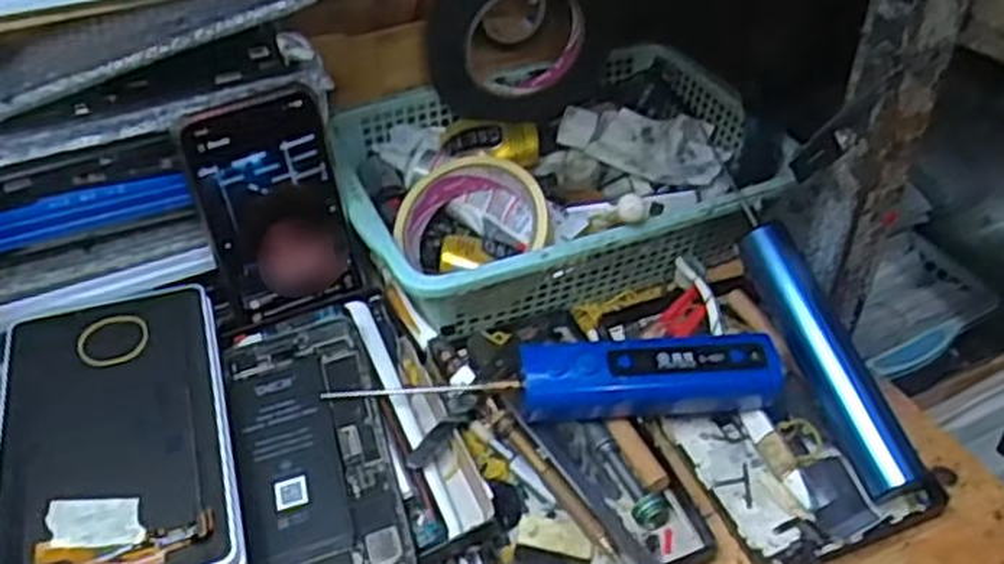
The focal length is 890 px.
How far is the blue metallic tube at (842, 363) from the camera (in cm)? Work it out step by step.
Edges: (752, 231), (902, 490)
Actual size parallel to the image plane ≈ 15.8 cm
Apparent size = √((902 − 752)² + (490 − 231)²) = 299 px
Depth = focal length × actual size ÷ apparent size = 890 × 15.8 ÷ 299 = 47.0 cm
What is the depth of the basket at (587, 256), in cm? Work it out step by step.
Edges: (348, 220), (744, 114)
Actual size parallel to the image plane ≈ 26.1 cm
Apparent size = √((744 − 348)² + (220 − 114)²) = 410 px
Depth = focal length × actual size ÷ apparent size = 890 × 26.1 ÷ 410 = 56.7 cm
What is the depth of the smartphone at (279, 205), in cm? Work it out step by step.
Edges: (242, 99), (311, 307)
Actual size parallel to the image plane ≈ 11.9 cm
Apparent size = √((311 − 242)² + (307 − 99)²) = 219 px
Depth = focal length × actual size ÷ apparent size = 890 × 11.9 ÷ 219 = 48.4 cm
